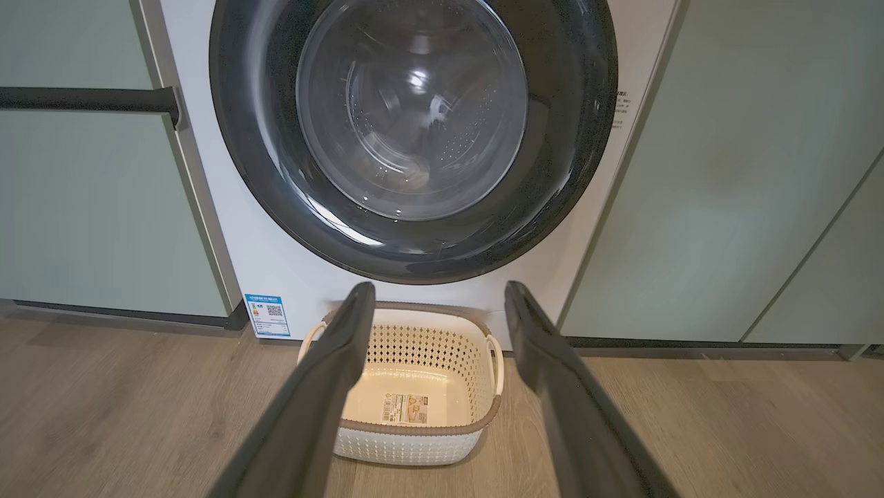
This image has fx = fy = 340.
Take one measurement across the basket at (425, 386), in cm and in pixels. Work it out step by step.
Actual size ≈ 25.2 cm
Endpoints: (407, 465), (444, 307)
Size in the image = √((444 − 407)² + (465 − 307)²) = 162 px
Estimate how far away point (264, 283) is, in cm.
60.3
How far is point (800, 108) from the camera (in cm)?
42.4
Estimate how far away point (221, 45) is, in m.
0.345
